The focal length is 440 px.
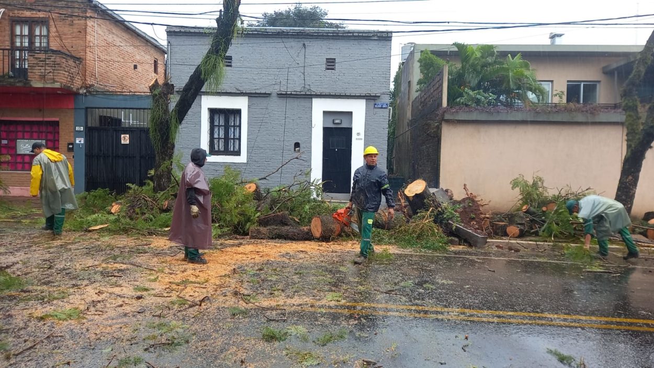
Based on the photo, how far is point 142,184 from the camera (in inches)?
559

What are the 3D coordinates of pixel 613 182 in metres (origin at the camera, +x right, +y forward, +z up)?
(7.45, 11.41, 0.03)

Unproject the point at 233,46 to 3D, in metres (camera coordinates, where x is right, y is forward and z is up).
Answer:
(-2.94, 13.80, 4.33)

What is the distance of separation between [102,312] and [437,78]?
1062cm

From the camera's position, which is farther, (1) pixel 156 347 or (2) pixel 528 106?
(2) pixel 528 106

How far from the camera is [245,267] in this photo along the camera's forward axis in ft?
20.7

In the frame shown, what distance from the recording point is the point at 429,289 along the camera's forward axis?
560 cm

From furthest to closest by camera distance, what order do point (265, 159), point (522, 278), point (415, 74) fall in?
point (415, 74) > point (265, 159) > point (522, 278)

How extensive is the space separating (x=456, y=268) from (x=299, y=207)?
3846 mm

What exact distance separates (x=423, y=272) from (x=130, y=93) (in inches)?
493

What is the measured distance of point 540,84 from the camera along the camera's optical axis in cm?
1474

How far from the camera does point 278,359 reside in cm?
353

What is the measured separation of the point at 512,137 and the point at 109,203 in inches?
409

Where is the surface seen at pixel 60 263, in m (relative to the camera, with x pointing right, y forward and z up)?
(-3.80, 6.27, -1.14)

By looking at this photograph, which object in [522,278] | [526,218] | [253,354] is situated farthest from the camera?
[526,218]

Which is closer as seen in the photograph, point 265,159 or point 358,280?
point 358,280

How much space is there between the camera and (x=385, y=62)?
1372 centimetres

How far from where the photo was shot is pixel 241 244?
8.02m

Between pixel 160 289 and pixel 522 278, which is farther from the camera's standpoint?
pixel 522 278

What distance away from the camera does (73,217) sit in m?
9.69

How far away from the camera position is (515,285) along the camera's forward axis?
595 cm

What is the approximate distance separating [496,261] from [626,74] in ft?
41.3

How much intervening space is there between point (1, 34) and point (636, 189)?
19040 mm
